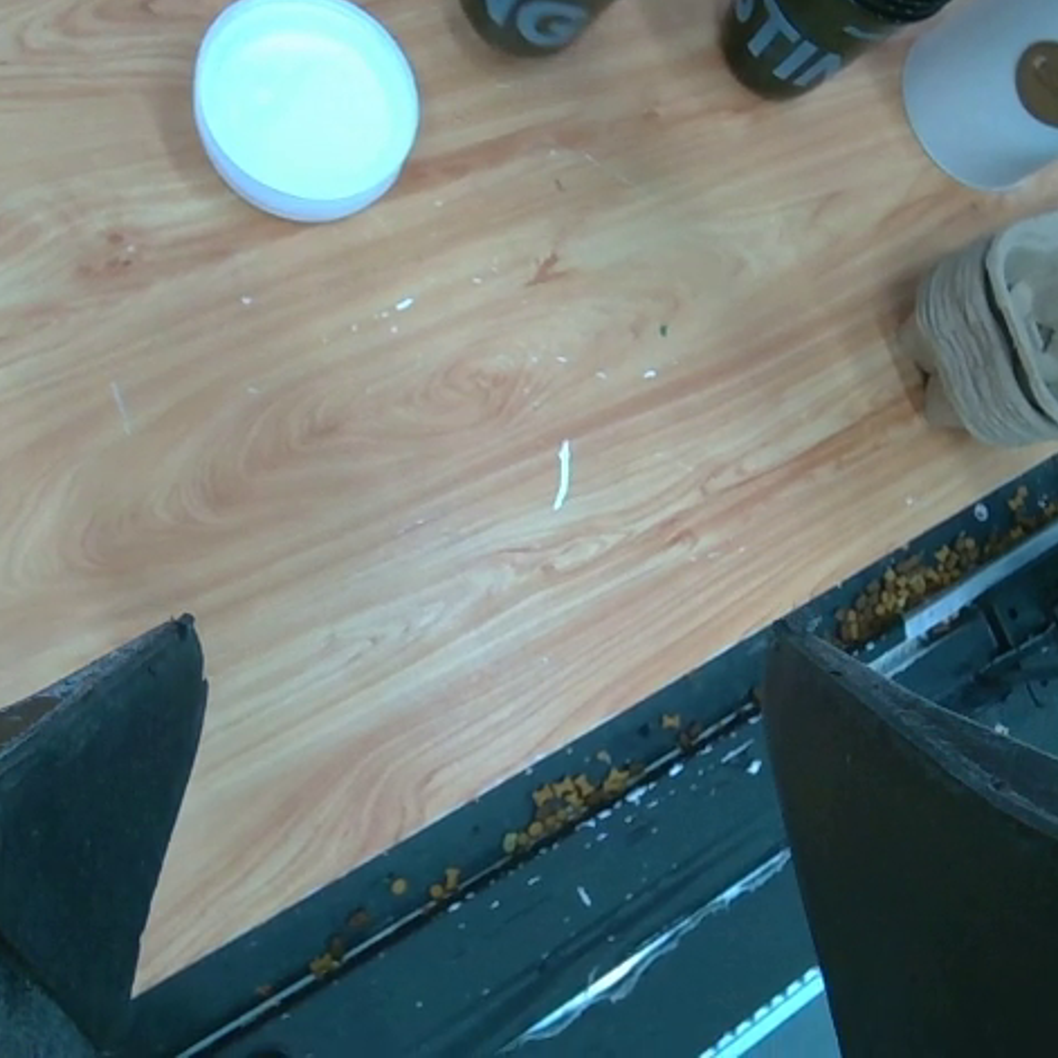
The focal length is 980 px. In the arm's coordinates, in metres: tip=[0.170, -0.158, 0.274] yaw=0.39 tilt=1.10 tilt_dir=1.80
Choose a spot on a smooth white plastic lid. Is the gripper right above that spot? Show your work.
Smooth white plastic lid: pixel (304, 75)
Going straight down, the gripper lands at: (283, 683)
Gap right in the picture ~ -0.009 m (as if seen from straight overhead; perspective puts the point's pixel right of the landing spot)
Gap up in the picture ~ 0.257 m
Picture right, in the arm's axes = (cos(yaw), sin(yaw)) = (cos(0.39), sin(0.39)) = (0.925, 0.380)
Picture up, in the arm's axes = (-sin(yaw), cos(yaw)) = (-0.380, 0.925)
Move = gap right * picture right + gap up * picture up = -0.009 * (0.925, 0.380) + 0.257 * (-0.380, 0.925) = (-0.106, 0.234) m
Target = tip + move = (0.170, -0.158) + (-0.106, 0.234) = (0.064, 0.076) m
Distance to move = sqrt((-0.106)**2 + 0.234**2) = 0.257 m
Lined up (within 0.02 m)? 0.257 >= 0.02, so no
